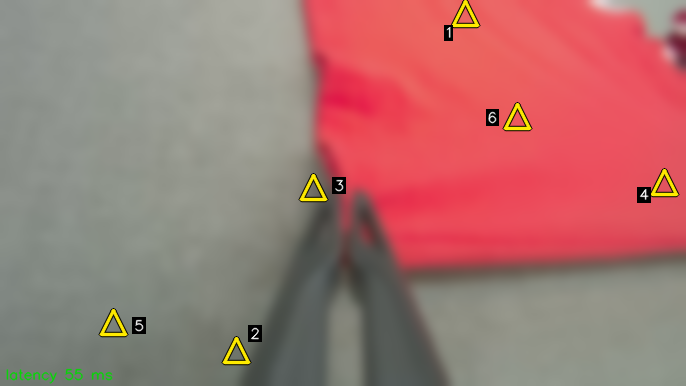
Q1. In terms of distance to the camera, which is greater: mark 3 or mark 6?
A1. Mark 6

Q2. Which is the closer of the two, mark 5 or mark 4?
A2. Mark 5

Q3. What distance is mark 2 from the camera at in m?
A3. Approximately 0.103 m

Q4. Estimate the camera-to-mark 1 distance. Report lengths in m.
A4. Approximately 0.229 m

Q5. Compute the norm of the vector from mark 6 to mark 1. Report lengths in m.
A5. Approximately 0.084 m

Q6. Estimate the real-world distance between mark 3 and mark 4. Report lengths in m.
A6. Approximately 0.239 m

